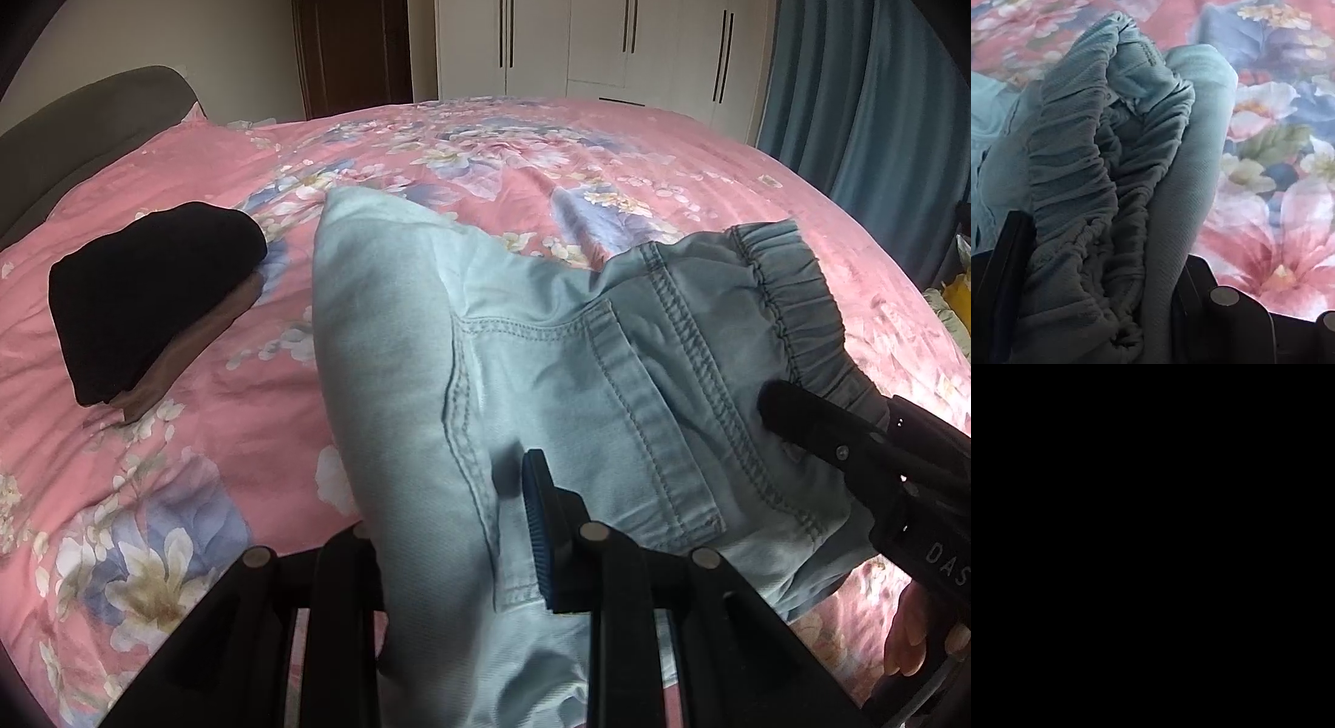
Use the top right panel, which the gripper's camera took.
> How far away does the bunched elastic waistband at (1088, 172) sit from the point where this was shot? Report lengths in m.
Roughly 0.117 m from the viewpoint.
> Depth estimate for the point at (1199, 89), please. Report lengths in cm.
It's roughly 13.7 cm from the lens.
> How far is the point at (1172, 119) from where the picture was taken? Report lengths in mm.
129 mm or so.
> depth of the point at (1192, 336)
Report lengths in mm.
Its depth is about 78 mm.
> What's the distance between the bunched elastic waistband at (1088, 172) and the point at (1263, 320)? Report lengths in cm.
Estimated: 6.8 cm.
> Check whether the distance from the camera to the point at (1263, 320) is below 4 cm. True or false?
False.
